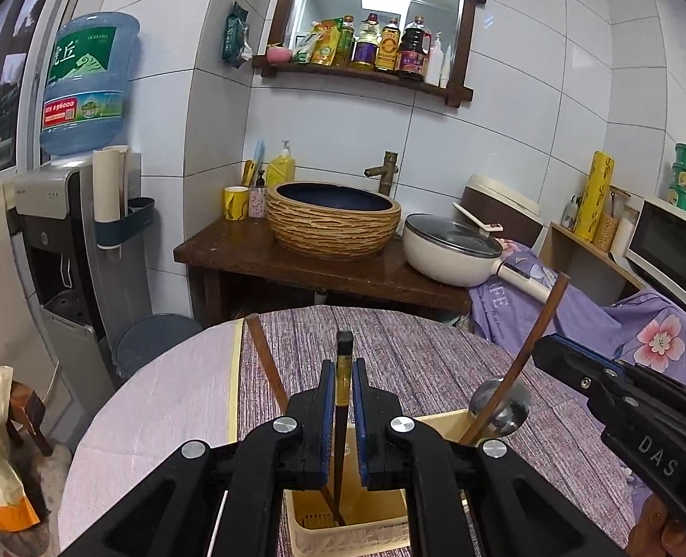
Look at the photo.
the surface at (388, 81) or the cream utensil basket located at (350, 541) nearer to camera The cream utensil basket located at (350, 541).
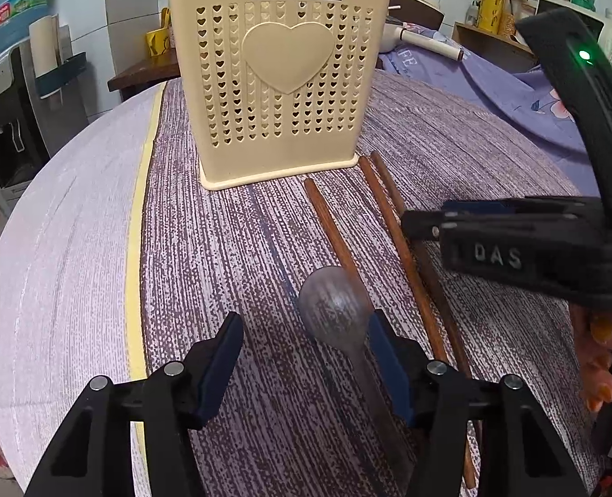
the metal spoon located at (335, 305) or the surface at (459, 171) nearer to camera The metal spoon located at (335, 305).
